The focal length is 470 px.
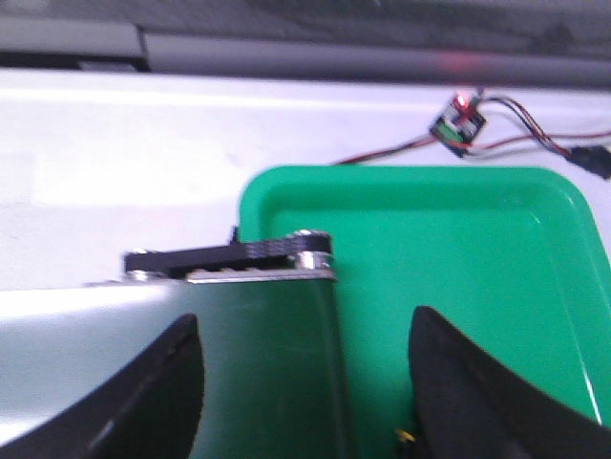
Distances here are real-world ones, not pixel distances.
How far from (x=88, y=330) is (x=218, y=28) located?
0.693 ft

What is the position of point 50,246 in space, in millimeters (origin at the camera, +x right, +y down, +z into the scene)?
(-161, 18, 303)

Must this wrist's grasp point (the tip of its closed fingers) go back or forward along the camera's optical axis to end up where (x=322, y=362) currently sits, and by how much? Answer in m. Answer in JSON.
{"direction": "forward", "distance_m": 0.124}

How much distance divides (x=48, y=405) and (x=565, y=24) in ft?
1.368

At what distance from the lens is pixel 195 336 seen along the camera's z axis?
9.9 centimetres

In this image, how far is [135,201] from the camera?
12.91 inches

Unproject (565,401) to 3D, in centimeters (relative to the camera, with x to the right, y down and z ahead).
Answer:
(17.8, 12.3, 32.1)

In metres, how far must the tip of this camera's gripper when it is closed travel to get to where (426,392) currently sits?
0.032

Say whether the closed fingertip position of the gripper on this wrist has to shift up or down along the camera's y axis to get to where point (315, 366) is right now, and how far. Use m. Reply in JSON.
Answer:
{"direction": "down", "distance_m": 0.043}

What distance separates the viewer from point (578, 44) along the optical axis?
0.388m

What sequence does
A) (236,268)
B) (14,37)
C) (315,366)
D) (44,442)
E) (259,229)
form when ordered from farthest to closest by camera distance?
(14,37), (259,229), (236,268), (315,366), (44,442)

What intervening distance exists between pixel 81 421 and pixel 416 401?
63 mm

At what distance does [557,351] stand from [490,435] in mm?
316

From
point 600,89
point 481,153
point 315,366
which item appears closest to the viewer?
point 315,366

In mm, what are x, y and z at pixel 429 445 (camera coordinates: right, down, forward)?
(25, 44, 92)

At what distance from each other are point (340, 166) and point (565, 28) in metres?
0.209

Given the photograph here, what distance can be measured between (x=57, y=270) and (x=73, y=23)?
0.165 m

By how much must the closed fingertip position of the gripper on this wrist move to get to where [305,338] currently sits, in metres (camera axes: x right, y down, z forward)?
(-0.002, 0.030, 0.127)

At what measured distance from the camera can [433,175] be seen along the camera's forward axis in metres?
0.345

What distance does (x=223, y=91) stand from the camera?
1.252 ft

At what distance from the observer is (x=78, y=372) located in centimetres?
21.9

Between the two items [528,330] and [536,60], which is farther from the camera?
[536,60]

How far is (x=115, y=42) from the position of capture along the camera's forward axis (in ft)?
1.126

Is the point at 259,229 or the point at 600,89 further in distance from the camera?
the point at 600,89

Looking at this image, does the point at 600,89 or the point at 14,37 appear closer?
the point at 14,37

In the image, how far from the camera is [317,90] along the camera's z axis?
0.398 meters

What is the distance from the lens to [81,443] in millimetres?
64
